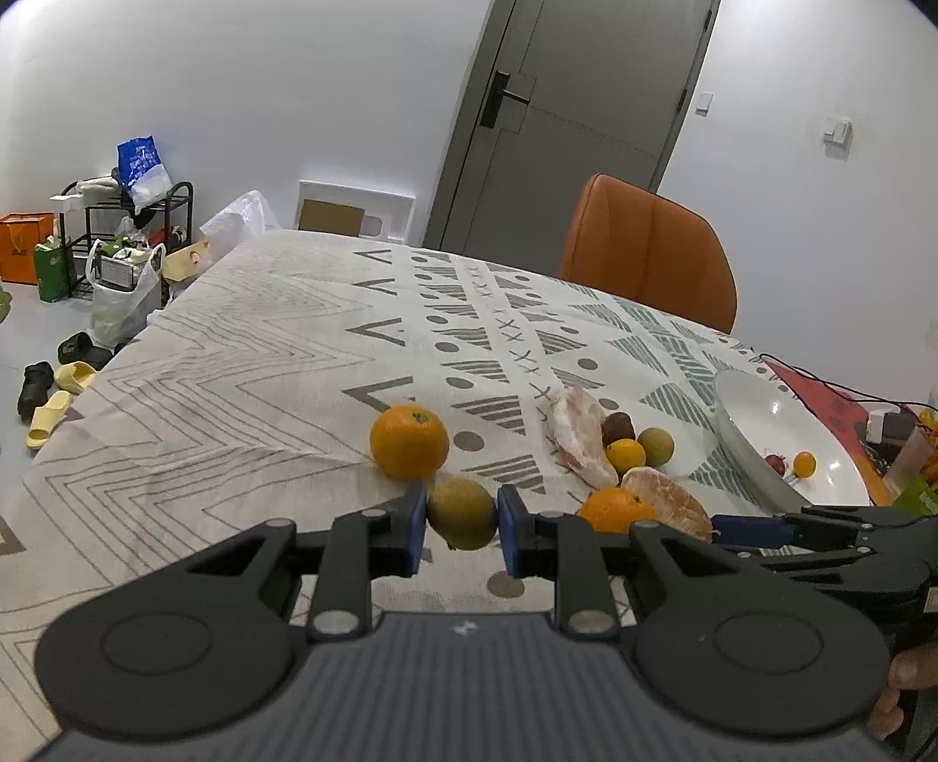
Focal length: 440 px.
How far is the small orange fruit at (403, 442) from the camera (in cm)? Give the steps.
Actual size: about 3.9 cm
Edge pixels: (370, 442), (448, 442)
Size in pixels = 448 - 370 = 78 px
Depth = focal length * actual size / size in pixels = 440 * 3.9 / 78 = 22.0 cm
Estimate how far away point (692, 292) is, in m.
0.853
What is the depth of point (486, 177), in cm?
155.9
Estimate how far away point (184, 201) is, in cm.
135.1
